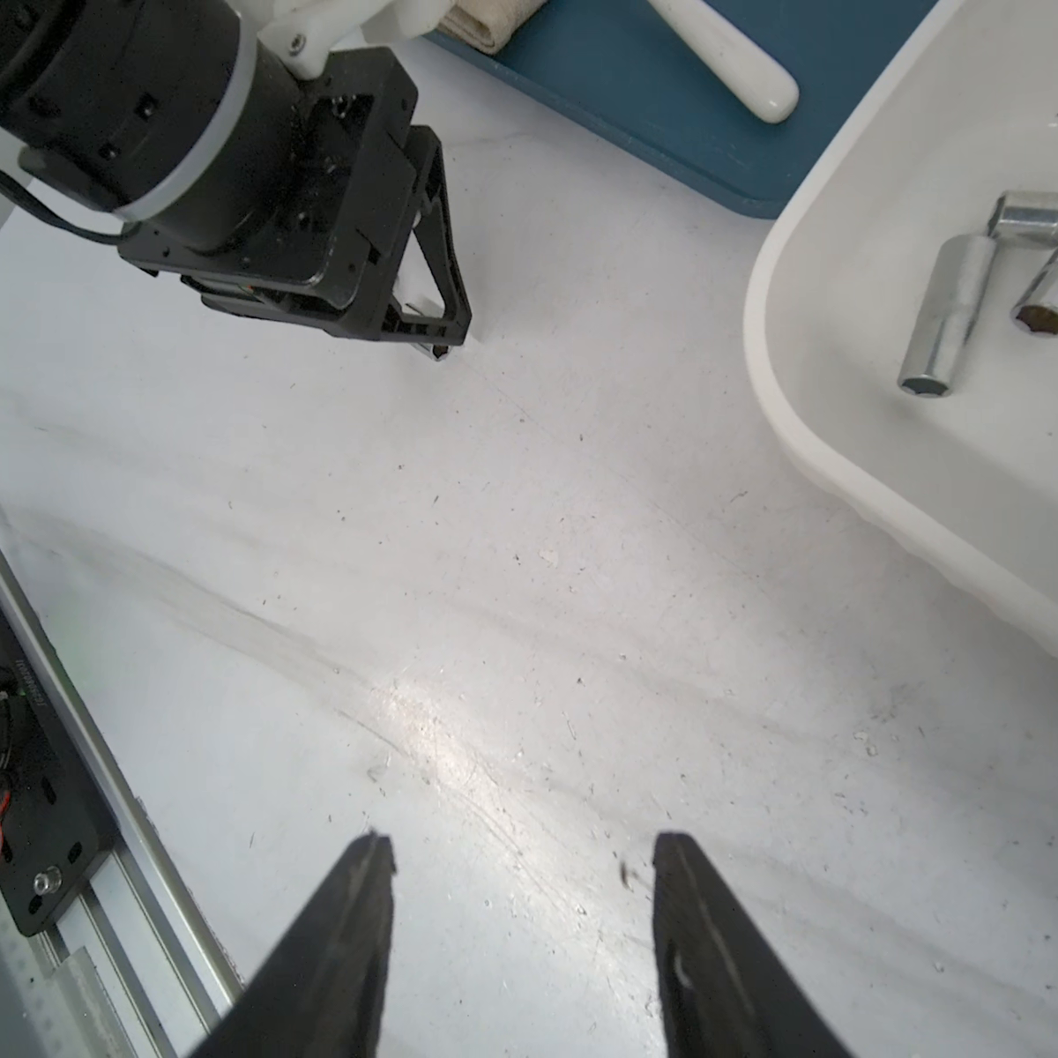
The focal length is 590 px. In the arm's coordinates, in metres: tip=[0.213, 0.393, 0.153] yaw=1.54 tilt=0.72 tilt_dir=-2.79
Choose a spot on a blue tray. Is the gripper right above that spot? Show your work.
Blue tray: at (594, 56)
Spot straight below the gripper: (642, 749)
Gap right in the picture ≈ -0.012 m
Gap up in the picture ≈ 0.282 m
Picture right, in the arm's axes = (cos(yaw), sin(yaw)) = (cos(1.54), sin(1.54)) = (0.031, 1.000)
Picture up, in the arm's axes = (-sin(yaw), cos(yaw)) = (-1.000, 0.031)
Move = gap right × picture right + gap up × picture up = -0.012 × (0.031, 1.000) + 0.282 × (-1.000, 0.031) = (-0.282, -0.003) m
Target = tip + move = (0.213, 0.393) + (-0.282, -0.003) = (-0.069, 0.390) m
Length of the move = √((-0.282)² + (-0.003)²) = 0.282 m
Lined up (within 0.02 m)? 0.282 ≥ 0.02, so no
